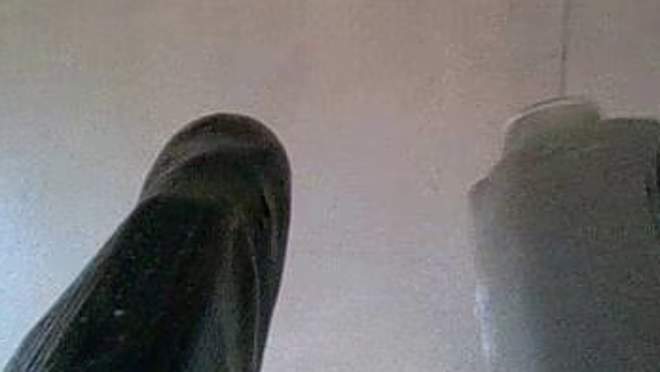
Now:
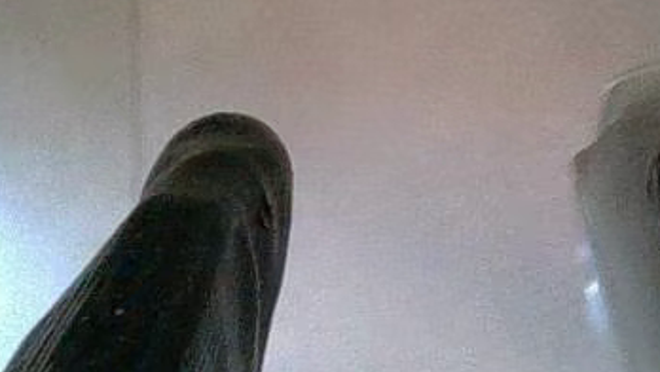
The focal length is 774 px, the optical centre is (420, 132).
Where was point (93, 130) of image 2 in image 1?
out of view
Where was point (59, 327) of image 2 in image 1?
on the gripper
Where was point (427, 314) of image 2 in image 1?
hidden
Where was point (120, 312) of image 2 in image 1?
on the gripper
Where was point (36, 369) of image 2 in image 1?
on the gripper
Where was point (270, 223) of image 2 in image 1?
on the gripper
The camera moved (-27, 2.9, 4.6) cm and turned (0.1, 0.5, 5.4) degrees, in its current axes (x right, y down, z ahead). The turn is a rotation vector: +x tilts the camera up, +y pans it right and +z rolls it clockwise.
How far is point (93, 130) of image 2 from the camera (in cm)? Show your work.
Match in image 1: out of view, so can't triangulate
Depth by eye: about 57.5 cm
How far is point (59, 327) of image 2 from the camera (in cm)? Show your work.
Match in image 1: it moves with the camera, so can't triangulate
Depth by eye: about 6.0 cm
